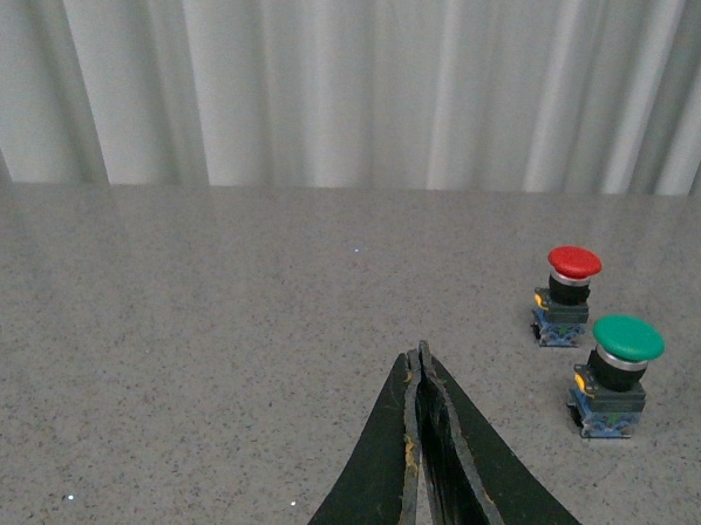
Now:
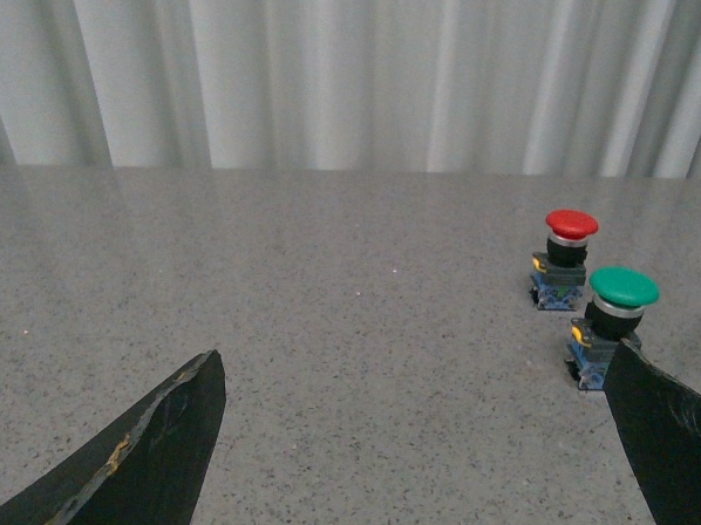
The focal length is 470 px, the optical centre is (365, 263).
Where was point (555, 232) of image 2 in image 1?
[557, 271]
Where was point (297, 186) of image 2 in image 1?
[295, 206]
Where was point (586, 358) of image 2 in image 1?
[589, 407]
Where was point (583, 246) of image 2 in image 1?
[585, 285]
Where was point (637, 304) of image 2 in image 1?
[641, 357]
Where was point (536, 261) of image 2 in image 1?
[538, 298]
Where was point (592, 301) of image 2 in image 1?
[595, 350]
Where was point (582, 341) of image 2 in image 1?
[585, 391]
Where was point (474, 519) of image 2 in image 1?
out of view
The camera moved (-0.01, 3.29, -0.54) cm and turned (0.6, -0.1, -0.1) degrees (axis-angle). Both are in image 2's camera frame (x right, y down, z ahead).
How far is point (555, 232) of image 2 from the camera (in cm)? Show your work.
Same point in image 1: (557, 271)
Lens distortion: small
With the camera's turn undone = (557, 271) rotated by (-0.6, 0.1, 0.1) degrees = (558, 276)
Parallax in y = 276 - 232 = 44 px
Pixels from centre = 276 - 263 = 13 px
Depth = (focal length * move down - pixels from centre * move ahead) / parallax = (470 * 3.29 - 13 * (-0.54)) / 44 = (1546.3 - (-7.02)) / 44 = 1553.32 / 44 = 35.3 cm
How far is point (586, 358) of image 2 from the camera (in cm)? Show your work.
Same point in image 1: (589, 407)
Lens distortion: small
With the camera's turn undone = (589, 407) rotated by (-0.6, 0.1, 0.1) degrees = (590, 413)
Parallax in y = 413 - 358 = 55 px
Pixels from centre = 413 - 263 = 150 px
Depth = (focal length * move down - pixels from centre * move ahead) / parallax = (470 * 3.29 - 150 * (-0.54)) / 55 = (1546.3 - (-81)) / 55 = 1627.3 / 55 = 29.6 cm
